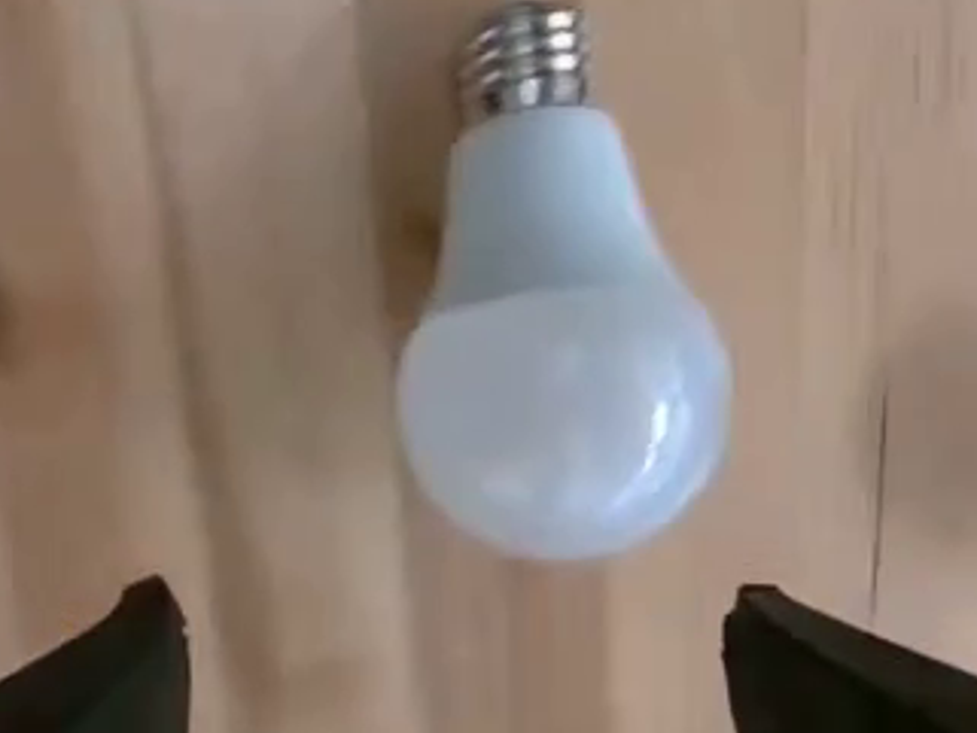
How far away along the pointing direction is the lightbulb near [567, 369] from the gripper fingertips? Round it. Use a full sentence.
Only counting the approach direction, the lightbulb near [567, 369] is forward of the fingertip plane by 2 in.
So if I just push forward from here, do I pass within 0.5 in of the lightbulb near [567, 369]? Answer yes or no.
no
